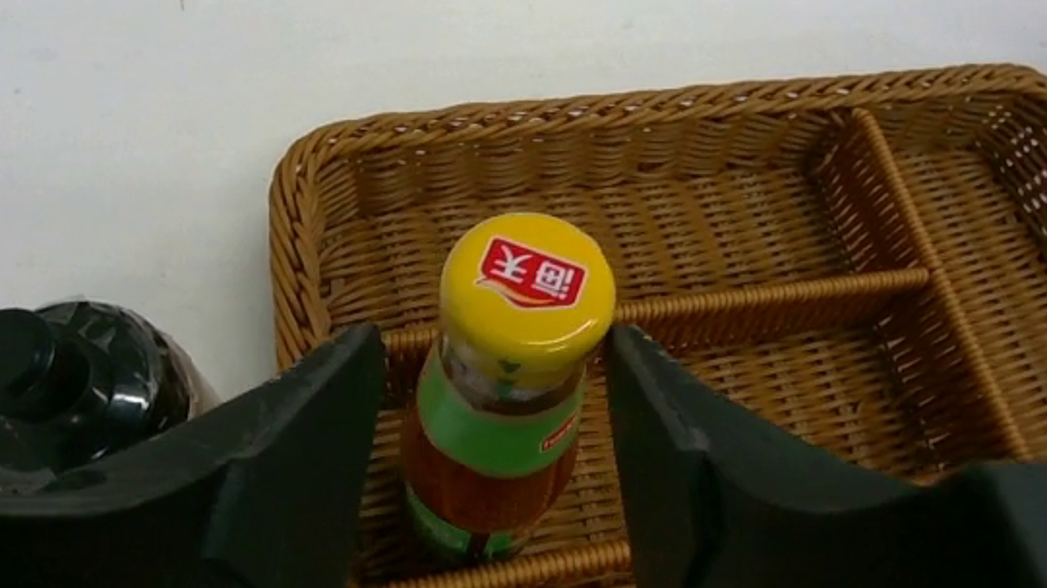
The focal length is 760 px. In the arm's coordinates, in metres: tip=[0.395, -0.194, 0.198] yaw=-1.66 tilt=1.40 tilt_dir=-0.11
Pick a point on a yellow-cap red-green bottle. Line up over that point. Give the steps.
Yellow-cap red-green bottle: at (509, 393)
Spot straight below the gripper: (490, 342)
Gap right in the image: about 0.005 m
Gap up in the image: about -0.009 m
Image right, in the arm's axes = (cos(yaw), sin(yaw)) = (cos(-1.66), sin(-1.66)) = (-0.089, -0.996)
Image up, in the arm's axes = (-sin(yaw), cos(yaw)) = (0.996, -0.089)
Move = gap right * image right + gap up * image up = 0.005 * (-0.089, -0.996) + (-0.009) * (0.996, -0.089) = (-0.009, -0.004) m
Goal = tip + move = (0.395, -0.194) + (-0.009, -0.004) = (0.386, -0.198) m
Distance to move = sqrt((-0.009)^2 + (-0.004)^2) = 0.010 m
Lined up before the move (within 0.02 m)? 0.010 < 0.02, so yes
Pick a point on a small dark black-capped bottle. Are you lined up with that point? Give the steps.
Small dark black-capped bottle: at (55, 387)
Spot straight below the gripper: (490, 342)
Gap right in the image: about -0.104 m
Gap up in the image: about 0.006 m (as if seen from straight overhead; perspective puts the point's pixel below the landing spot)
Image right, in the arm's axes = (cos(yaw), sin(yaw)) = (cos(-1.66), sin(-1.66)) = (-0.089, -0.996)
Image up, in the arm's axes = (-sin(yaw), cos(yaw)) = (0.996, -0.089)
Move = gap right * image right + gap up * image up = -0.104 * (-0.089, -0.996) + 0.006 * (0.996, -0.089) = (0.015, 0.103) m
Goal = tip + move = (0.395, -0.194) + (0.015, 0.103) = (0.410, -0.091) m
Distance to move = sqrt(0.015^2 + 0.103^2) = 0.104 m
Lined up (within 0.02 m)? 0.104 >= 0.02, so no
